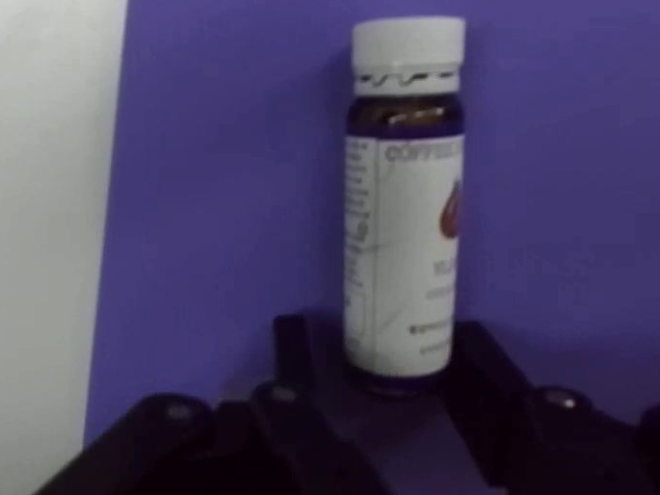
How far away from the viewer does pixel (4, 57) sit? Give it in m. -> Somewhere near 0.163 metres.
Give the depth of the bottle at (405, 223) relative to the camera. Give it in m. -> Estimated at 0.148 metres.
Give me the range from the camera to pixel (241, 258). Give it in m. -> 0.174 metres or so.
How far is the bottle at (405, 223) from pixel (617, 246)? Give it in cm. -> About 5.7 centimetres apart.
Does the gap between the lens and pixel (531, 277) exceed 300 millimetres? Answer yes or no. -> No.
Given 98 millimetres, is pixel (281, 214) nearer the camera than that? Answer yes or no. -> No.
